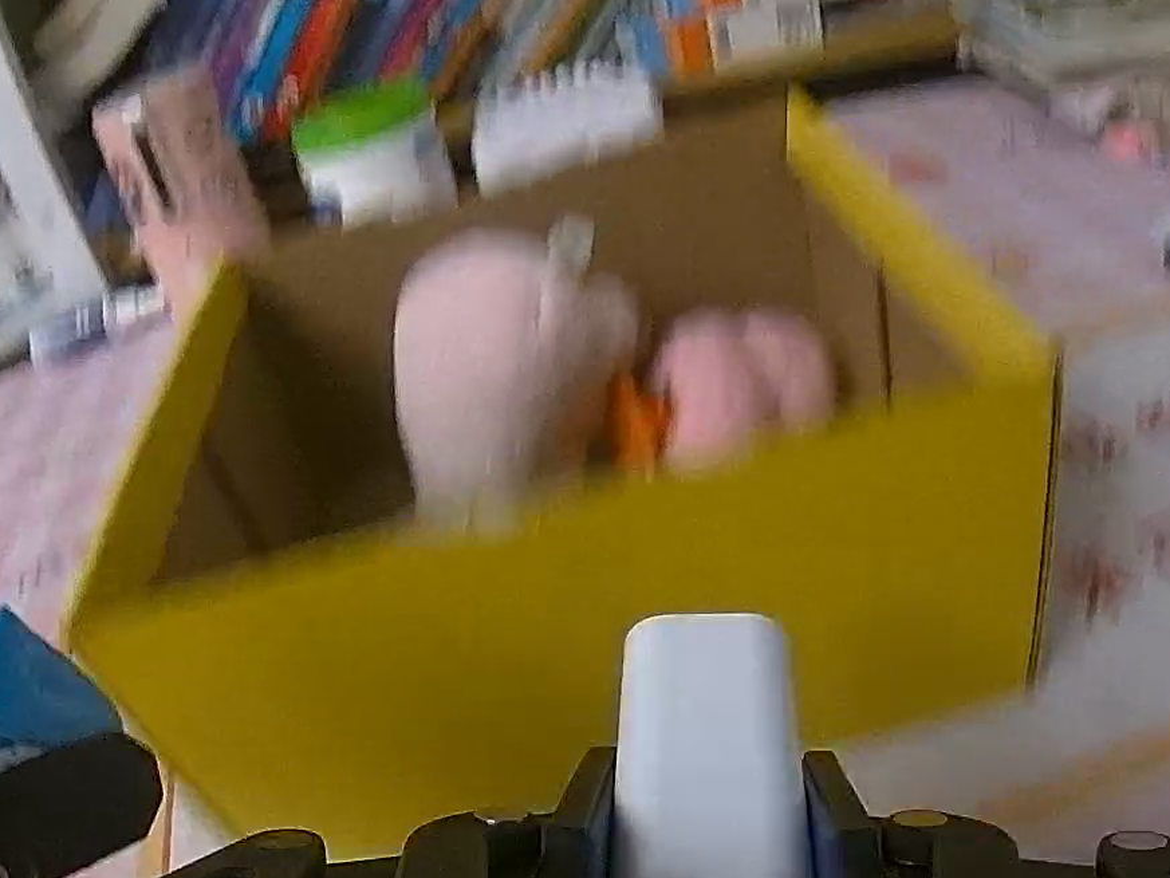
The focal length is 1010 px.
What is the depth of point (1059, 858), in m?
0.250
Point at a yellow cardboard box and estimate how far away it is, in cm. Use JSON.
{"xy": [349, 672], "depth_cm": 22.6}
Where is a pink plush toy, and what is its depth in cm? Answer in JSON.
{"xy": [512, 345], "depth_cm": 31.9}
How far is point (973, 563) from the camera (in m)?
0.245
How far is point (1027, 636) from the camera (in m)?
0.272
